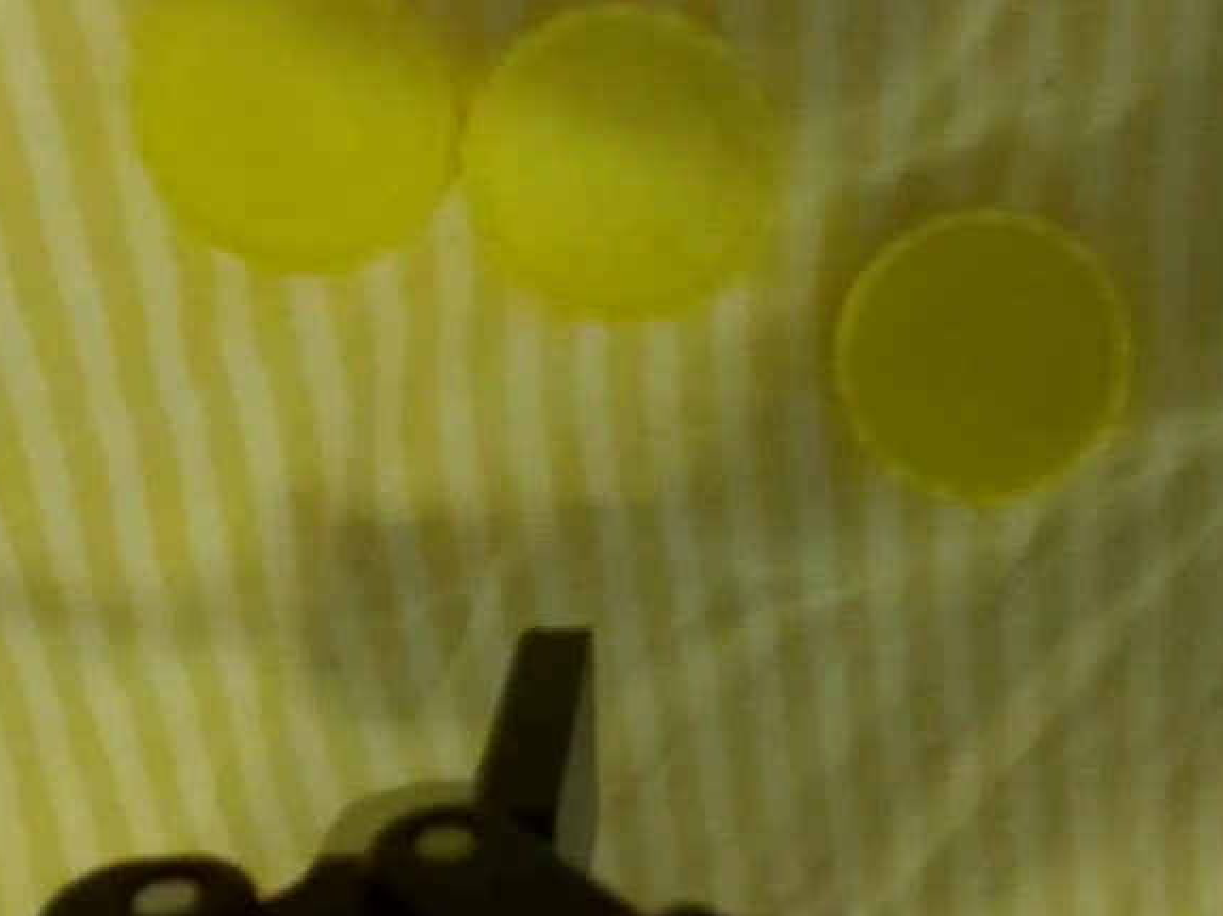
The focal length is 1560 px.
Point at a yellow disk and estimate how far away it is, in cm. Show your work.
Pixel: (983, 322)
Edges: (893, 465), (1074, 239)
Size in the image = sqrt((1074 - 893)**2 + (465 - 239)**2) = 290 px
Physical size ~ 3.1 cm
Depth = focal length * physical size / size in the image = 1560 * 3.1 / 290 = 16.7 cm
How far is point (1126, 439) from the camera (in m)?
0.176
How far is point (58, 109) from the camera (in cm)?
15.5
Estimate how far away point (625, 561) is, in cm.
18.1
